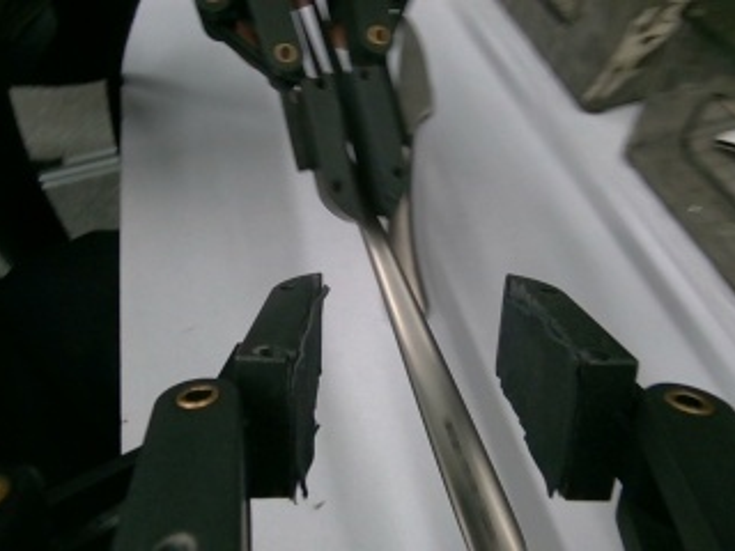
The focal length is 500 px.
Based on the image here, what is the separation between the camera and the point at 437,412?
12.2 centimetres

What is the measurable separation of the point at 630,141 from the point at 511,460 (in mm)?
168

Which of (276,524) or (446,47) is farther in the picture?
(446,47)

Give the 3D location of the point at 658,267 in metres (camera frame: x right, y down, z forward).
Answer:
(0.128, -0.004, 0.221)

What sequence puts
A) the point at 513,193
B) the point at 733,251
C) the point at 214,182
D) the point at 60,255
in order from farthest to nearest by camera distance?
the point at 60,255, the point at 214,182, the point at 513,193, the point at 733,251

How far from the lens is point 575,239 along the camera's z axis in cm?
23.3

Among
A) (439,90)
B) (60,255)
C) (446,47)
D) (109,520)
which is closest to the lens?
(109,520)

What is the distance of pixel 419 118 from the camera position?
0.282 m

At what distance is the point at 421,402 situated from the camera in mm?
125

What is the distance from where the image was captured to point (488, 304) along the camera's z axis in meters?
0.219

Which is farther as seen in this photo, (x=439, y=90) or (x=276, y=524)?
(x=439, y=90)

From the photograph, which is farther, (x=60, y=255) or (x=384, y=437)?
(x=60, y=255)

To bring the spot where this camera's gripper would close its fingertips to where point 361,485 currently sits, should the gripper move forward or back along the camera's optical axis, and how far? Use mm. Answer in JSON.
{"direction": "forward", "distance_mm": 72}

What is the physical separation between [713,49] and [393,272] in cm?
15.6

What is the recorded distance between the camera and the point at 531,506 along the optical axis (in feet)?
0.577

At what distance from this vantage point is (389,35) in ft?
0.459

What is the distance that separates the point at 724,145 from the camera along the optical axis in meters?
0.248

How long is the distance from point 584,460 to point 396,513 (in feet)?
0.404

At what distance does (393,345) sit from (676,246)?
0.136 m

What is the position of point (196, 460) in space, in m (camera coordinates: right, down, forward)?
(-0.019, 0.020, 0.055)

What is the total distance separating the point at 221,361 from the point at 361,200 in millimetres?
113

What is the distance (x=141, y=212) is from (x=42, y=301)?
11.0cm

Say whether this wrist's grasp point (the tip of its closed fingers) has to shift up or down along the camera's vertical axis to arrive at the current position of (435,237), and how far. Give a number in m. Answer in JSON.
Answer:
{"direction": "up", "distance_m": 0.027}

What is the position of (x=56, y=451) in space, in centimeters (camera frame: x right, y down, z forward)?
(-16.5, 9.3, 26.1)

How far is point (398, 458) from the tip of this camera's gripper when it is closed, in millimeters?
97

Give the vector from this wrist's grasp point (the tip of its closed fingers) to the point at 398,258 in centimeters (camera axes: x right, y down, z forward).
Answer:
(0.2, -1.4, 3.5)

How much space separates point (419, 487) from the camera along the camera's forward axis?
0.182 meters
